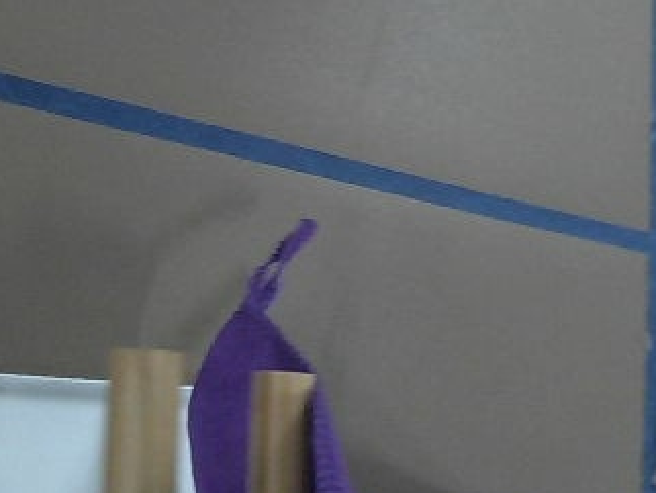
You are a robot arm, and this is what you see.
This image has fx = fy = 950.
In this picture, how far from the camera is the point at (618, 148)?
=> Looking through the camera, the point at (618, 148) is about 16.7 inches away.
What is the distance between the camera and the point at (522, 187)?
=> The point at (522, 187) lies at roughly 15.8 inches from the camera.
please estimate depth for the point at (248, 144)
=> The camera depth at the point at (248, 144) is 14.0 inches.
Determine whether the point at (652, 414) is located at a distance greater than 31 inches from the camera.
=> no
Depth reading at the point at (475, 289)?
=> The point at (475, 289) sits 15.1 inches from the camera.
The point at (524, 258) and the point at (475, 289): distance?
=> Going straight from the point at (524, 258) to the point at (475, 289) covers 1.1 inches.
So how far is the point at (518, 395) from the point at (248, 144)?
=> The distance from the point at (518, 395) to the point at (248, 144) is 5.8 inches.
